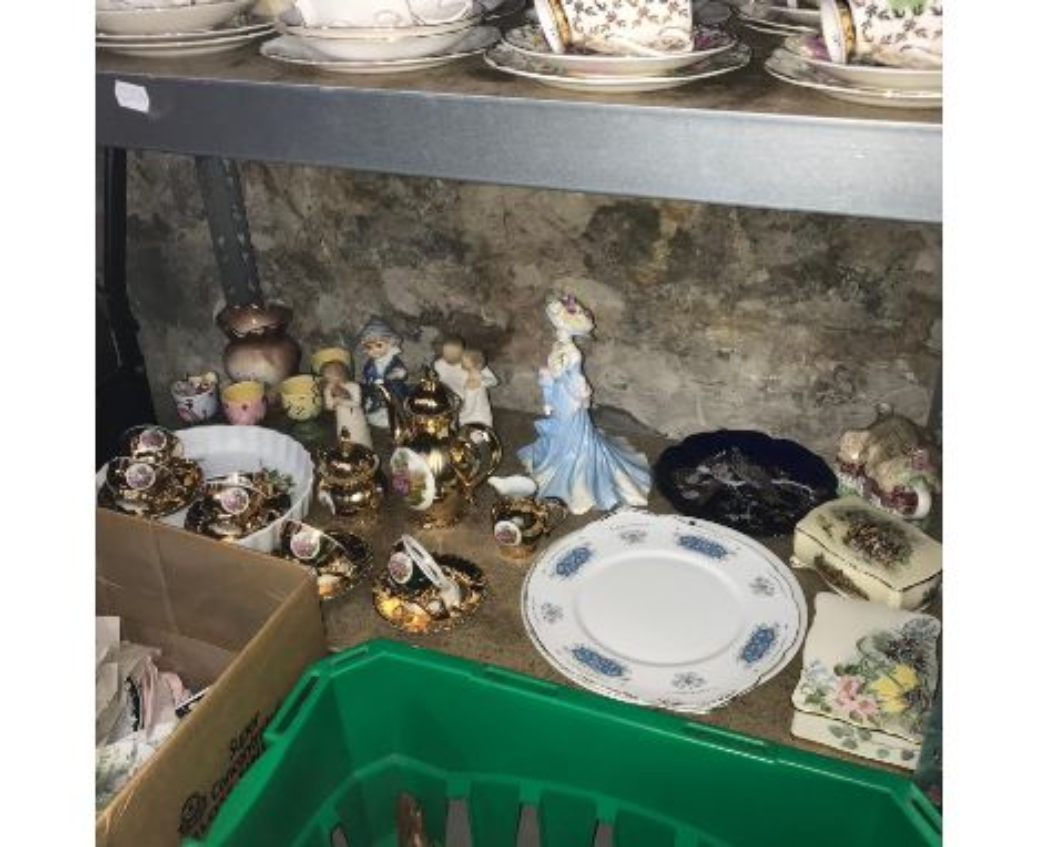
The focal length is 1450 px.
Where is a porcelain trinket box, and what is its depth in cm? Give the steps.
Location: (868, 553)
Endpoints: (797, 524), (939, 584)
Span in the image = √((939 - 797)² + (584 - 524)²) = 154 px
Real span ≈ 13.8 cm
Depth = focal length · real span / span in the image = 1450 · 13.8 / 154 = 129.9 cm
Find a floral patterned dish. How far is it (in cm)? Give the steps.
Location: (664, 610)
Endpoints: (524, 595), (806, 626)
Span in the image = √((806 - 524)² + (626 - 595)²) = 284 px
Real span ≈ 25.7 cm
Depth = focal length · real span / span in the image = 1450 · 25.7 / 284 = 131.2 cm
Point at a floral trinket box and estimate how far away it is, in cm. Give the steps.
Location: (868, 679)
Endpoints: (866, 601), (870, 757)
Span in the image = √((870 - 866)² + (757 - 601)²) = 156 px
Real span ≈ 12.9 cm
Depth = focal length · real span / span in the image = 1450 · 12.9 / 156 = 119.9 cm
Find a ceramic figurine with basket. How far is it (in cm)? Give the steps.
Location: (575, 431)
Endpoints: (551, 300), (599, 508)
Span in the image = √((599 - 551)² + (508 - 300)²) = 213 px
Real span ≈ 21.2 cm
Depth = focal length · real span / span in the image = 1450 · 21.2 / 213 = 144.3 cm
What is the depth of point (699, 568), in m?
1.360
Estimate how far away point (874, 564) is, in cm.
128.6
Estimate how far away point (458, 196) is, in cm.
155.3
